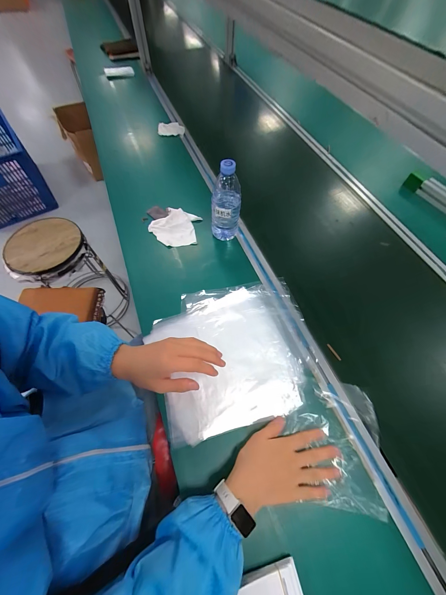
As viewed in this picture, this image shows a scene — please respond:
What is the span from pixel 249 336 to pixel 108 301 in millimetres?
1213

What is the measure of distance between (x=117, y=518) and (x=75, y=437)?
13.9 centimetres

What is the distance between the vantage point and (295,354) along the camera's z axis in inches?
18.93

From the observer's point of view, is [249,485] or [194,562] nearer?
[194,562]

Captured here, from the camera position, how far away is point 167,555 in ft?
0.95

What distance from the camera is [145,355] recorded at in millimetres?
363

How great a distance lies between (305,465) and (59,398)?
0.43 metres

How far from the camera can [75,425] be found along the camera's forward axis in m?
0.39

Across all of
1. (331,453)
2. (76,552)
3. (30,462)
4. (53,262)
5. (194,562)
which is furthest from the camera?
(53,262)

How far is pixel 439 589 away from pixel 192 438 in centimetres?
41.6

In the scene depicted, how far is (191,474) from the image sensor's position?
0.39m

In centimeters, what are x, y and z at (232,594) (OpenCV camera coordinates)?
(1.1, 34.9, 27.5)

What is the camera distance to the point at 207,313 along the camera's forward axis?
517 mm

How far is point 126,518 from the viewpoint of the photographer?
0.38 meters

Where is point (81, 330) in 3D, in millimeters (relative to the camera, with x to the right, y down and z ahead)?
(-228, 53, 378)

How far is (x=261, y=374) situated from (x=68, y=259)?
33.43 inches

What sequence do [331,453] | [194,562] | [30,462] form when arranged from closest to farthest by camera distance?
[30,462] < [194,562] < [331,453]

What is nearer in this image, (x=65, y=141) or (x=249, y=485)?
(x=249, y=485)

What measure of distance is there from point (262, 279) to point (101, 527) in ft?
1.70

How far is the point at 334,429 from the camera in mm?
420

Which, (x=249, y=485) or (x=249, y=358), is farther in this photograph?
(x=249, y=358)

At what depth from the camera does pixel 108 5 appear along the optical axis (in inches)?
60.83

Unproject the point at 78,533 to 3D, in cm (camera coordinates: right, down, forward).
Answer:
(-19.6, 32.0, 31.8)
